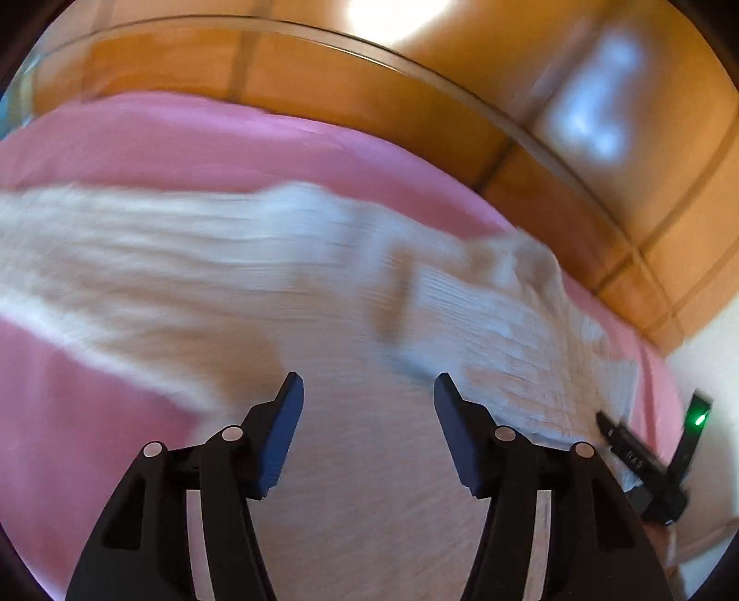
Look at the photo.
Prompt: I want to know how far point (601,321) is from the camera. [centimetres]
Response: around 33.7 centimetres

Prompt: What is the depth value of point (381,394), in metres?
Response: around 0.137 metres

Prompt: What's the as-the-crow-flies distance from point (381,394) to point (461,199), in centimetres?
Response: around 27.3 centimetres

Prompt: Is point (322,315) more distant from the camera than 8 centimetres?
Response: yes

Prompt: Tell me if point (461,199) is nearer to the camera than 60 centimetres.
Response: yes

